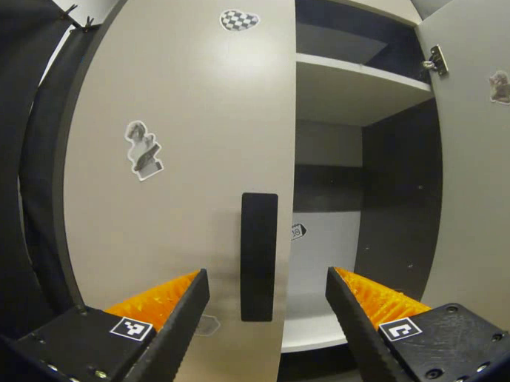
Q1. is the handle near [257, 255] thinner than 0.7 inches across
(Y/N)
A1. N.

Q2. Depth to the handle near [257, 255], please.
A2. About 7.2 inches.

